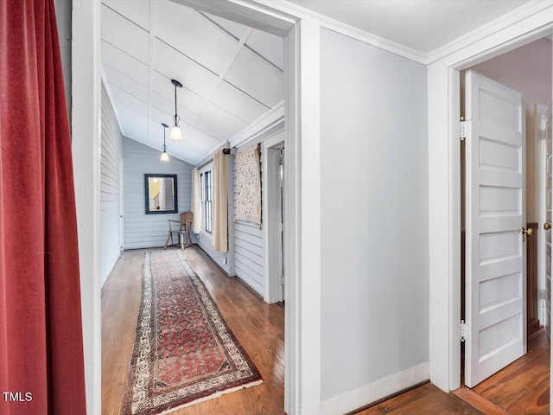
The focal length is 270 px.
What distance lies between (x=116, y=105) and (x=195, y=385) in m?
4.57

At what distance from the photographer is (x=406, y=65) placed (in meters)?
1.75

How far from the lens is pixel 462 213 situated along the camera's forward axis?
73.5 inches

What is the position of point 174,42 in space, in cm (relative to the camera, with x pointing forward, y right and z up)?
(225, -85, 136)

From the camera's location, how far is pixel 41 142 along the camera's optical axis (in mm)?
788

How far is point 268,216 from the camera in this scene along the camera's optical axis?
3232mm

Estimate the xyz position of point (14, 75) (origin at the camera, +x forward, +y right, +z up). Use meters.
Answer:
(0.70, -0.68, 0.34)

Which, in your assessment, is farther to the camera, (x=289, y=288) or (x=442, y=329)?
(x=442, y=329)

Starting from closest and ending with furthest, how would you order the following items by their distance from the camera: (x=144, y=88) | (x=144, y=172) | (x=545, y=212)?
(x=545, y=212), (x=144, y=88), (x=144, y=172)

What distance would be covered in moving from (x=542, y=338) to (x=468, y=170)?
5.95 feet

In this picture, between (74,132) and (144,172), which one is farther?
(144,172)

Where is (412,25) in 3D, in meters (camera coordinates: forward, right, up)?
(1.51, 0.76, 1.01)

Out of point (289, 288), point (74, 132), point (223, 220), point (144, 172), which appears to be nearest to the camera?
point (74, 132)

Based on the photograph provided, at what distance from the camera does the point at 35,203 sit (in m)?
0.76

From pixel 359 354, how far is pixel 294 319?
495 millimetres

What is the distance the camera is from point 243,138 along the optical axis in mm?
3797

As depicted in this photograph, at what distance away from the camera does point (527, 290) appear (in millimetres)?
2391

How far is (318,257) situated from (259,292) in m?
2.27

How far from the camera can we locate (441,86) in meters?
1.75

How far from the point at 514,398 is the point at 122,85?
15.9 feet

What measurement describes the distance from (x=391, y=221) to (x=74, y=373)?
1656 mm

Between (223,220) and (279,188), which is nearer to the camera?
(279,188)

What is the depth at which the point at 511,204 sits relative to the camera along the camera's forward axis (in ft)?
6.40
